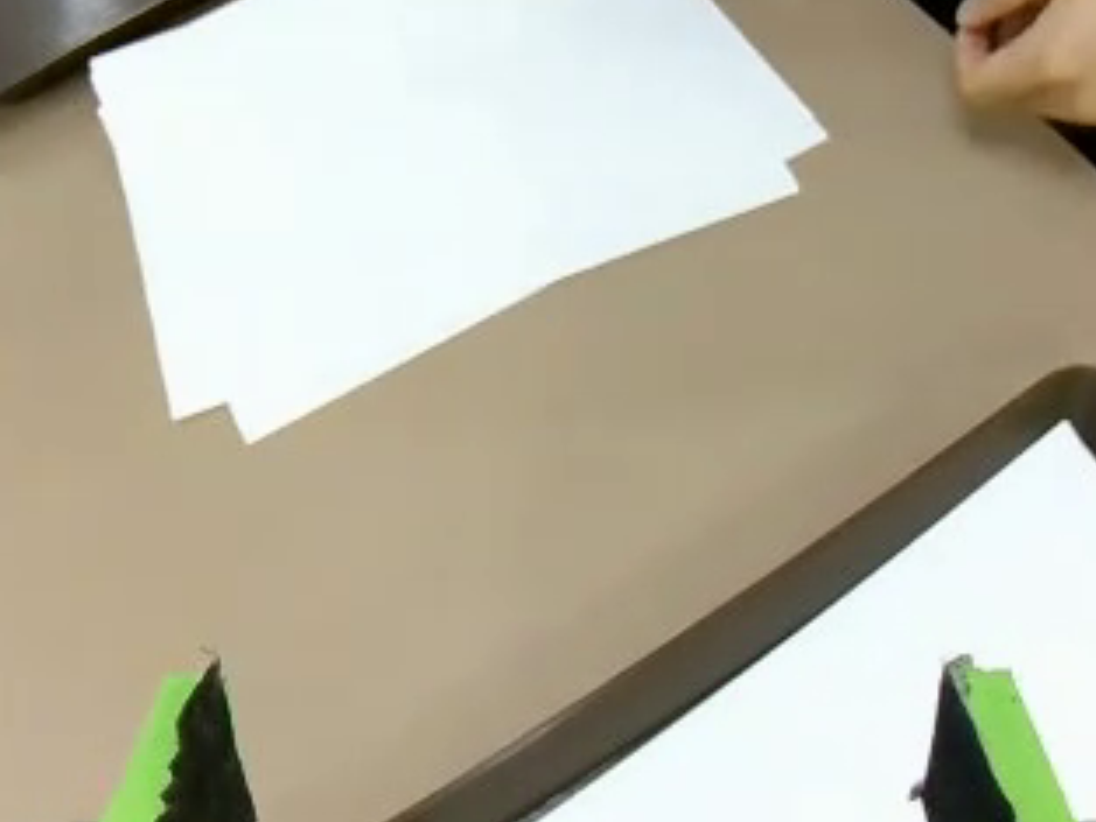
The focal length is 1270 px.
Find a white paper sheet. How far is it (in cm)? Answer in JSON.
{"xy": [439, 120], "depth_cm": 60.1}
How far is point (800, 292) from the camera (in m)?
0.54
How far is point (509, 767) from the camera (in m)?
0.43
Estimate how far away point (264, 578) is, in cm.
49.4
